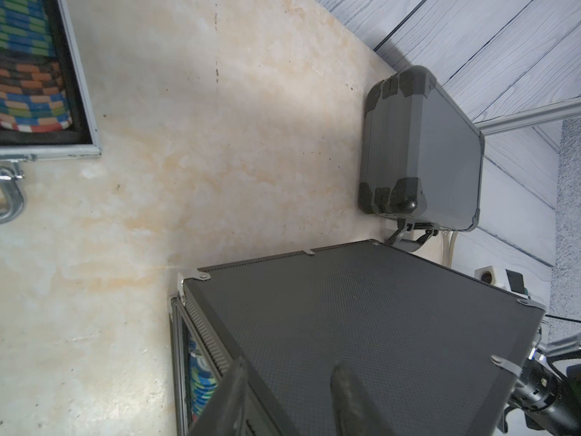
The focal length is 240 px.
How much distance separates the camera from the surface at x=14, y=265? 6 inches
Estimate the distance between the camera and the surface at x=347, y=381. 3 inches
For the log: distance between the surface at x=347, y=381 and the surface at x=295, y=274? 7 inches
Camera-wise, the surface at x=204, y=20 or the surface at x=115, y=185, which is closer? The surface at x=115, y=185
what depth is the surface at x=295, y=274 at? 10 inches
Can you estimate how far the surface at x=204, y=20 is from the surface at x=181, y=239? 8 inches
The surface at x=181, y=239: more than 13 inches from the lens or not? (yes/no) No
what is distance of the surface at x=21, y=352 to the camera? 7 inches
